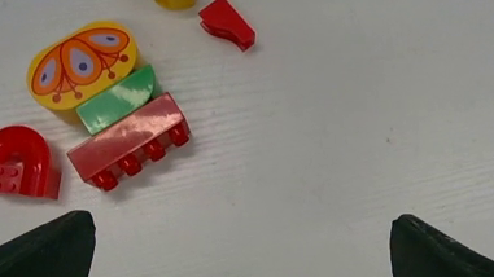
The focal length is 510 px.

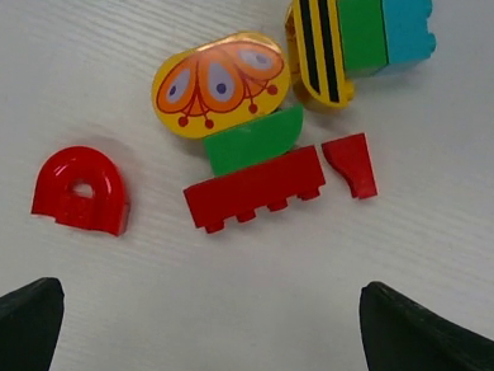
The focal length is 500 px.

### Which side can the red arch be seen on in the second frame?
Left.

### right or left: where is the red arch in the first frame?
Left.

